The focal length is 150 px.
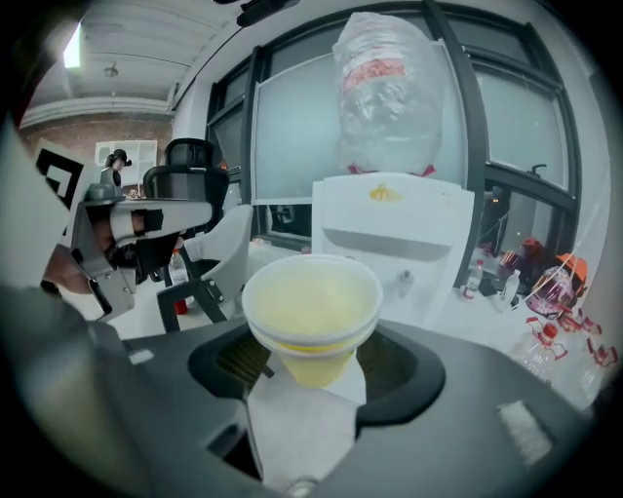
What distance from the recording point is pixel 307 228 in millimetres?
1220

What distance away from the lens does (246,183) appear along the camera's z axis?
1.217 m

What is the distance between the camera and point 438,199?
17.9 centimetres

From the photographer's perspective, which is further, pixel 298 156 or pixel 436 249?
pixel 298 156

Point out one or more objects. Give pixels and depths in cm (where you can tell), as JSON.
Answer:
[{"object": "cup", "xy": [312, 315]}, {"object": "upturned bottle", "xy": [389, 87]}, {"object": "small tap", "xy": [404, 284], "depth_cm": 27.2}, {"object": "white water dispenser", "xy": [395, 238]}]

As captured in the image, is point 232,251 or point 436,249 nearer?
point 436,249

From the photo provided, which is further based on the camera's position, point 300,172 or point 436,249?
point 300,172

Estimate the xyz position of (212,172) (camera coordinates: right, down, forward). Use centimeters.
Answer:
(-55.4, -41.9, 67.5)

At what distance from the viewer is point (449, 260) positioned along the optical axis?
200mm

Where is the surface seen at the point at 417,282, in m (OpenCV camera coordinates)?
(0.212, 0.068, 0.254)

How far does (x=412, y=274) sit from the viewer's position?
256 mm

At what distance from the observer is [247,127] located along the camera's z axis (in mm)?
1042

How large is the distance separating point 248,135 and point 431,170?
1.455m

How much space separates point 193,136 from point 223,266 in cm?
212.4

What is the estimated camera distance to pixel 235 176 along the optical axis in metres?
1.303

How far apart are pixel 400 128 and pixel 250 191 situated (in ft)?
4.371

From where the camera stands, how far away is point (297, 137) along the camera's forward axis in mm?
943

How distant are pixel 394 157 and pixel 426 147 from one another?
7.5cm
